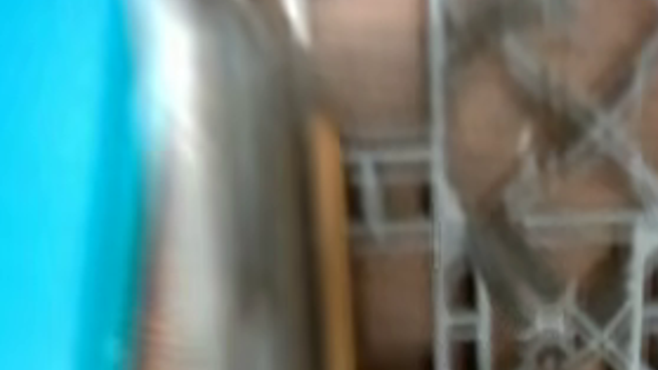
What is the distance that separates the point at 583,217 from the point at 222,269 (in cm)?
10.1

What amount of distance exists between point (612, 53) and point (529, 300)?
6.9cm

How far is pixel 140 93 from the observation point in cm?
21.5

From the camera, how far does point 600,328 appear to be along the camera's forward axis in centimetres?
20.9

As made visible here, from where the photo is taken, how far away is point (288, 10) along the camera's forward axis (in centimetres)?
20.1

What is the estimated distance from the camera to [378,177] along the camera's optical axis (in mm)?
205

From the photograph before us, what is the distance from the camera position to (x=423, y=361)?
214mm

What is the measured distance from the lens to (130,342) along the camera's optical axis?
0.225 meters

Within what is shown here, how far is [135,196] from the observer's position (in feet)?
0.716

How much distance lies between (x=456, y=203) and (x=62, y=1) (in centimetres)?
12.0

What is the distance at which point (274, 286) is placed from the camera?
21.8 centimetres

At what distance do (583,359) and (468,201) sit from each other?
0.184 ft

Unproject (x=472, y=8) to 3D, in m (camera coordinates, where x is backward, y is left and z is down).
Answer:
(-0.202, -0.037, -0.045)

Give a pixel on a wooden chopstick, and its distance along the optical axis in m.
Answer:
[333, 321], 0.205 m

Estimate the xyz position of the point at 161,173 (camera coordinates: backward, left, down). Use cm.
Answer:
(-21.7, 4.7, -0.3)

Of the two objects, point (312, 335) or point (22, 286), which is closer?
point (312, 335)
